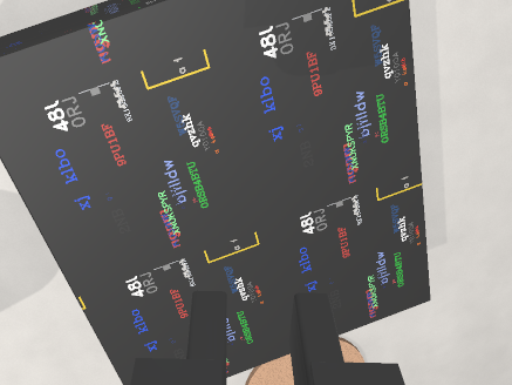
**Question:** fingers to the box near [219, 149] how far
I need it in centimeters. Number only.
**Answer:** 10.8

**Question:** Pixel [185, 249], left or right of the fingertips, and how much? I need it in centimeters. Number only. Positive means left.
**Answer:** 2.8

**Question:** Forward distance along the gripper's axis, fingertips to pixel [185, 249]? I need it in centimeters. Number only.
**Answer:** 10.1

